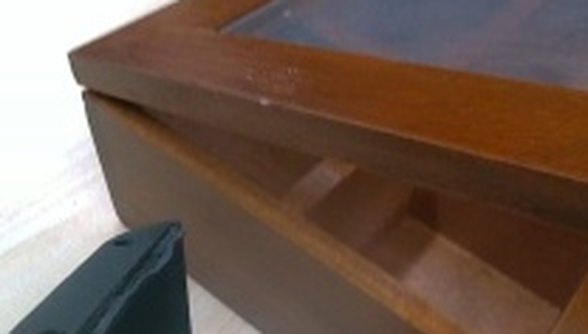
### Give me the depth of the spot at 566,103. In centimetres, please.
9.2 centimetres.

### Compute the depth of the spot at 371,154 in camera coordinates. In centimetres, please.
9.8 centimetres.

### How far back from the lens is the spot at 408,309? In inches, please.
4.6 inches.

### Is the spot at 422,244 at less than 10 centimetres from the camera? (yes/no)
No.

